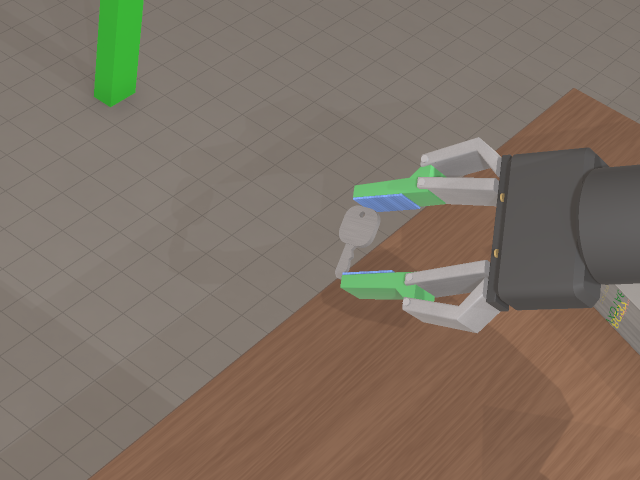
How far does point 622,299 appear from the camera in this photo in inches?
47.40

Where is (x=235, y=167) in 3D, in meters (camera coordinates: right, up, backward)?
(-0.126, 0.108, -2.246)

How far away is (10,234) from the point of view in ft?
6.784

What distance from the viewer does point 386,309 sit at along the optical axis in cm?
119.9

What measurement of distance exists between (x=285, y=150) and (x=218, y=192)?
0.150 metres

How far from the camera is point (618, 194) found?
0.807 m

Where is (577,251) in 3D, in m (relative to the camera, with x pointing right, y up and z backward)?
(0.141, -0.006, -0.828)

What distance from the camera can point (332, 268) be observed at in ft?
6.947

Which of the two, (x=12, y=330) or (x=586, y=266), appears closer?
(x=586, y=266)

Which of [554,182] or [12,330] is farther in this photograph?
[12,330]

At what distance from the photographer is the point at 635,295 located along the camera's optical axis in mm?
1200

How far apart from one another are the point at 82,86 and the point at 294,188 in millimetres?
380

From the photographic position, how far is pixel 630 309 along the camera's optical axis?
119.9 cm

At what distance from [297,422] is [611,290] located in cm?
29.0

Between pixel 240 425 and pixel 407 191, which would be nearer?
pixel 407 191

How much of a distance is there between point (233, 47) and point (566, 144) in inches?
45.51

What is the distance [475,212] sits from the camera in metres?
1.304
